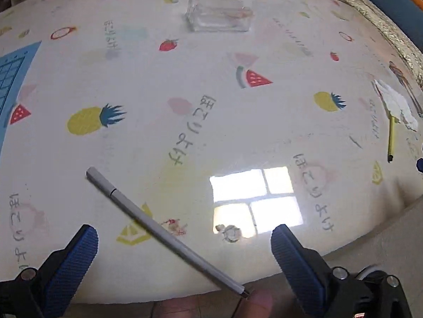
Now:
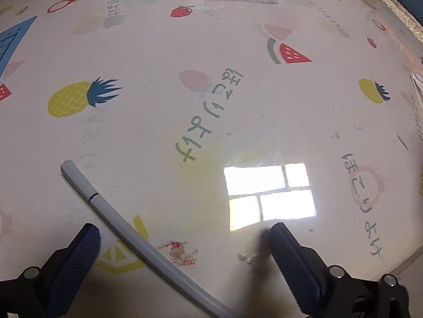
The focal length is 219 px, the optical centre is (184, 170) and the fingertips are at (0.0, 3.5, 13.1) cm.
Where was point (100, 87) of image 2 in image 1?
[109, 112]
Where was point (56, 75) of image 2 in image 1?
[71, 100]
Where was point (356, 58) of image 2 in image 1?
[315, 74]
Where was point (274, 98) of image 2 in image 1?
[239, 116]
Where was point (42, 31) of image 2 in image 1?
[50, 58]
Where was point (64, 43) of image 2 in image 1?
[72, 72]
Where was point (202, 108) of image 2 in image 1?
[186, 127]
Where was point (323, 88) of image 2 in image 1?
[281, 105]
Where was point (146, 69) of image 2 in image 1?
[143, 98]
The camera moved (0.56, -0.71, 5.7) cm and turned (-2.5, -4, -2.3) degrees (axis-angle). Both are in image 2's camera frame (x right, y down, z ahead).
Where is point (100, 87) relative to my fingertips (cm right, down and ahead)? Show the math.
Same point in image 1: (109, 112)
Lens distortion: too large to triangulate
Depth: about 14.4 cm
Right of the camera: about -6.2 cm
Down from the camera: about -6.1 cm
From the fingertips = (right, down, depth) - fingertips = (-6.2, -6.1, 14.4) - (0.0, 3.5, 13.1) = (-6.2, -9.6, 1.3) cm
Between the fingers? no
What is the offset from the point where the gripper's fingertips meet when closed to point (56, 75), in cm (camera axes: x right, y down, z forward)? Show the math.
Same point in image 1: (71, 100)
Lens distortion: too large to triangulate
Depth: about 15.1 cm
Right of the camera: about -11.0 cm
Down from the camera: about -8.1 cm
From the fingertips = (right, down, depth) - fingertips = (-11.0, -8.1, 15.1) - (0.0, 3.5, 13.1) = (-11.0, -11.6, 2.0) cm
Between the fingers? no
